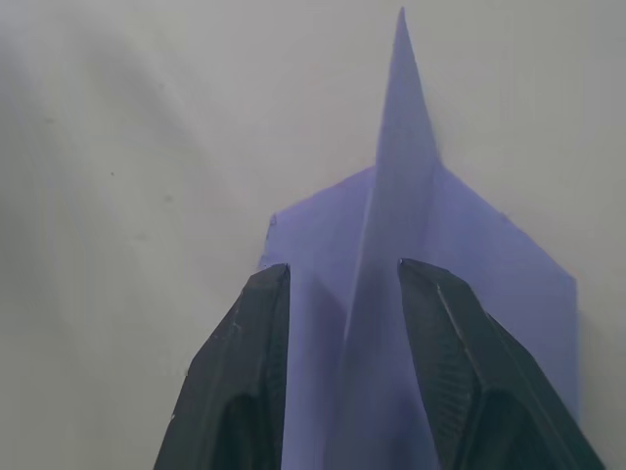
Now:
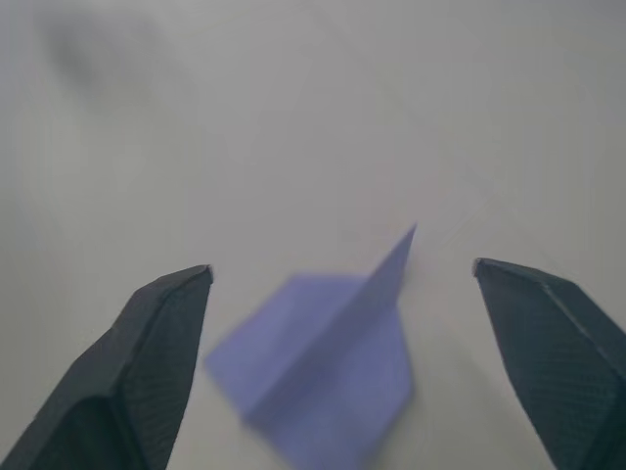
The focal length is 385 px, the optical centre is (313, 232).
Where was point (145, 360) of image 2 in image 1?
on the gripper
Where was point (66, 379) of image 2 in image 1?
on the gripper
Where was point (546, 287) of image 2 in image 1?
on the gripper
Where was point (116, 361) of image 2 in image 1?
on the gripper
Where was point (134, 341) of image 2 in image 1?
on the gripper
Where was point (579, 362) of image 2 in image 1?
on the gripper
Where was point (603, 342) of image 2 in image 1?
on the gripper
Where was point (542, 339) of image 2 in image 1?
on the gripper
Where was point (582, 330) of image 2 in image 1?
on the gripper
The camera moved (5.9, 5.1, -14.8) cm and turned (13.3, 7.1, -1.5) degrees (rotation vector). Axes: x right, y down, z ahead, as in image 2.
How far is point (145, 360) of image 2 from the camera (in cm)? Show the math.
Match in image 1: it moves with the camera, so can't triangulate
Estimated depth ≈ 6.3 cm
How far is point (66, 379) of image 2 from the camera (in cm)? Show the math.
Match in image 1: it moves with the camera, so can't triangulate
Estimated depth ≈ 5.9 cm
